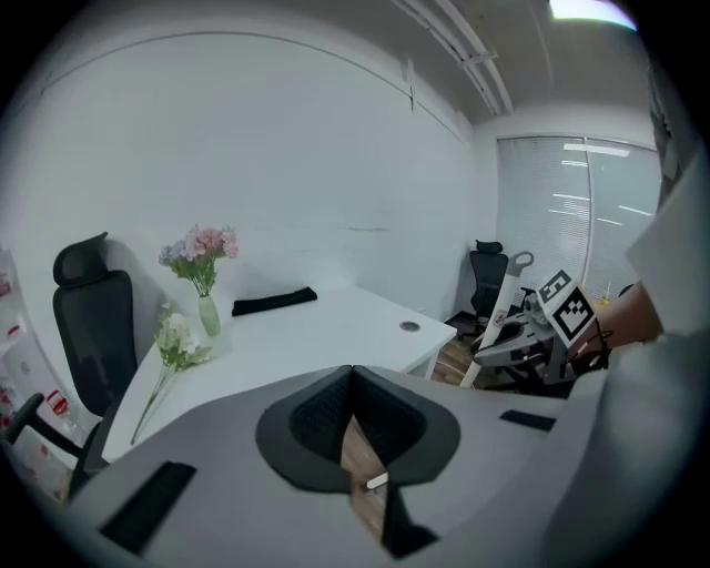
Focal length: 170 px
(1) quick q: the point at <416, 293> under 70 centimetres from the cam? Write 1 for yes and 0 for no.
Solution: 0
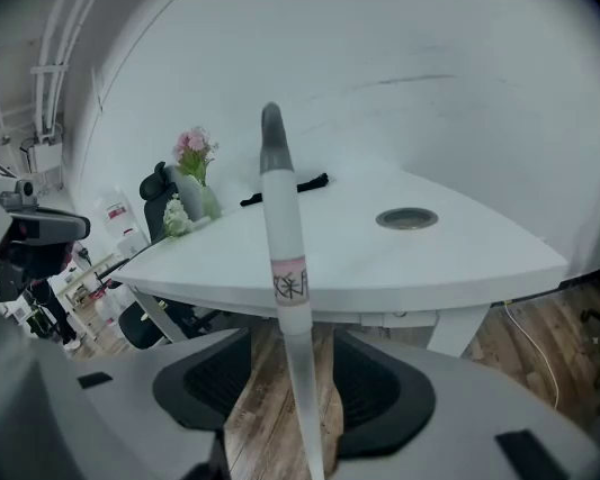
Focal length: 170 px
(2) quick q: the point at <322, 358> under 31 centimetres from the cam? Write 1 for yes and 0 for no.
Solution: 0
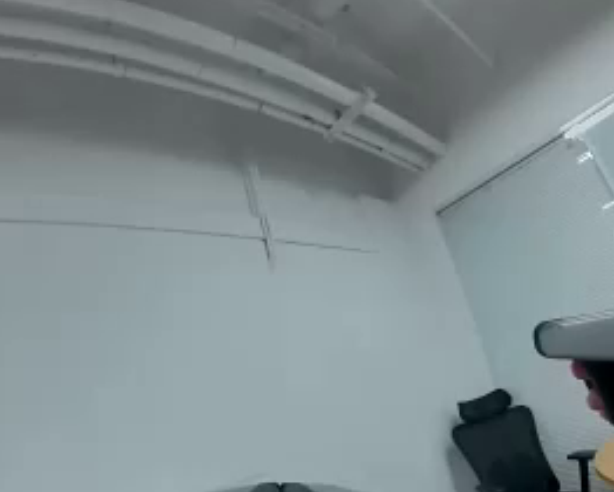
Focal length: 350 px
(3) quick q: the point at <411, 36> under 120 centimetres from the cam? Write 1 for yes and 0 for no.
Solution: 0
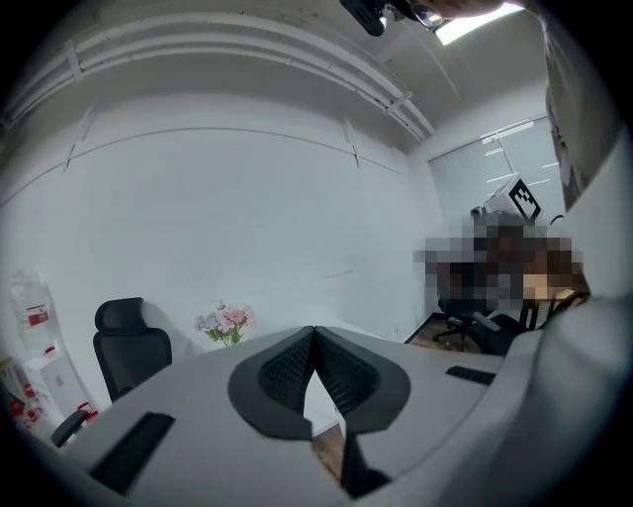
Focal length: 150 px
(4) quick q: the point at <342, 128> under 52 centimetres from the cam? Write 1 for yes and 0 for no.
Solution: 0
